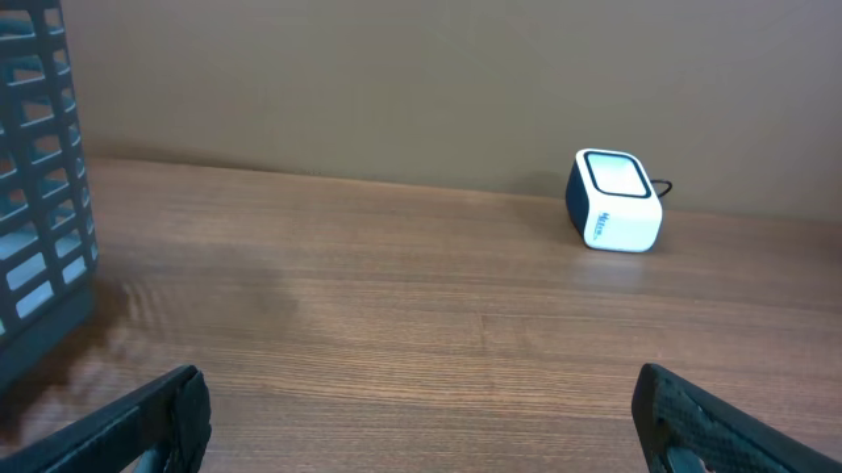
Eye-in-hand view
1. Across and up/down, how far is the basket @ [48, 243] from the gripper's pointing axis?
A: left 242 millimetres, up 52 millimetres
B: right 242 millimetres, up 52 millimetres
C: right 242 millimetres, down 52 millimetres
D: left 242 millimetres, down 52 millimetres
D
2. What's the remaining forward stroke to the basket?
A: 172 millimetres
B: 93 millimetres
A
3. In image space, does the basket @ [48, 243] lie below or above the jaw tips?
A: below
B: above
B
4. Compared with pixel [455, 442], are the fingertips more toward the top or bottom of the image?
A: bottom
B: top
B
